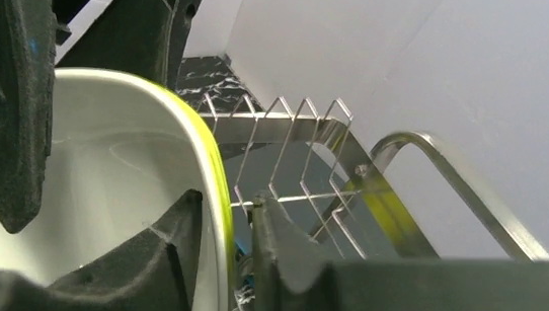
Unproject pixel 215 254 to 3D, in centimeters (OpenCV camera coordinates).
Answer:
(-1.7, 2.7, 12.1)

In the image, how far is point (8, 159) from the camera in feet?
0.373

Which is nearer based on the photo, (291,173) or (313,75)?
(291,173)

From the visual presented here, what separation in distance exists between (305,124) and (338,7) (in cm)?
56.1

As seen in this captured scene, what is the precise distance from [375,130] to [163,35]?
70.0cm

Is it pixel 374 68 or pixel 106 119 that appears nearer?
pixel 106 119

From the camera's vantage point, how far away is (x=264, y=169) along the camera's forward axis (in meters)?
0.791

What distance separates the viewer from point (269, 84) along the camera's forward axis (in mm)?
1008

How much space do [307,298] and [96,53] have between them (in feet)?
0.540

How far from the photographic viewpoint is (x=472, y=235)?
0.728m

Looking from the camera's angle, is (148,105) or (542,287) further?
(148,105)

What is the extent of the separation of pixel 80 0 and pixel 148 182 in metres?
0.086

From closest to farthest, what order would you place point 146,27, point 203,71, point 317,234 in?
1. point 146,27
2. point 317,234
3. point 203,71

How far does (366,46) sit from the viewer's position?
0.812 metres

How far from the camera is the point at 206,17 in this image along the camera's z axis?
0.991 metres

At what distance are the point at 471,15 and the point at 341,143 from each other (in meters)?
0.443

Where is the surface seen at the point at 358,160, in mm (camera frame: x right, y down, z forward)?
(66, 4, 356)

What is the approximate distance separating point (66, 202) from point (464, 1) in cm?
68.3

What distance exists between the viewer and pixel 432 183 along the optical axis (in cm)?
76.5

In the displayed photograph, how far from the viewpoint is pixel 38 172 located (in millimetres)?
115

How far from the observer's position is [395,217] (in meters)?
0.328

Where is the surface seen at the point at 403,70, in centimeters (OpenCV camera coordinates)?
(22.1, -14.7, 76.8)

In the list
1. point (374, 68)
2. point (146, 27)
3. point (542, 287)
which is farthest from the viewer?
point (374, 68)
